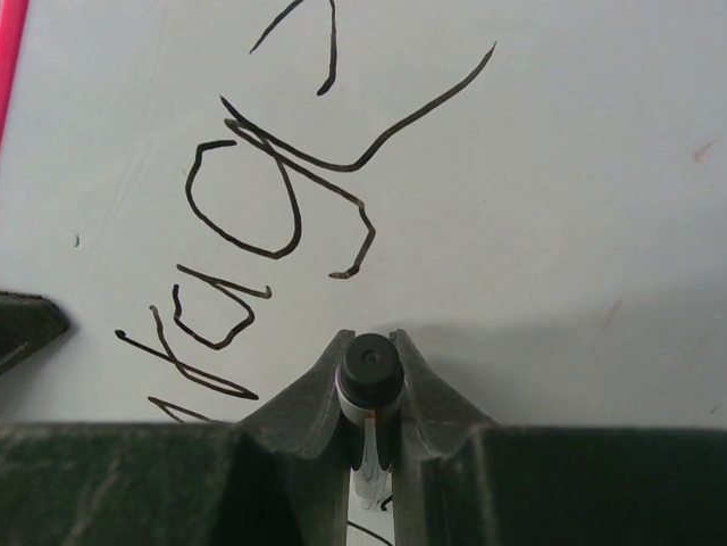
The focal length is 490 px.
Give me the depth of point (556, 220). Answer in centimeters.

roughly 13.8cm

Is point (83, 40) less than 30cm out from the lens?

yes

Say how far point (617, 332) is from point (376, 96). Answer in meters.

roughly 0.100m

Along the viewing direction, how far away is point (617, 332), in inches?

roughly 5.8in

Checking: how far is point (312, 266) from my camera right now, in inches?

roughly 5.9in

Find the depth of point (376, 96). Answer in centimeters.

roughly 13.1cm

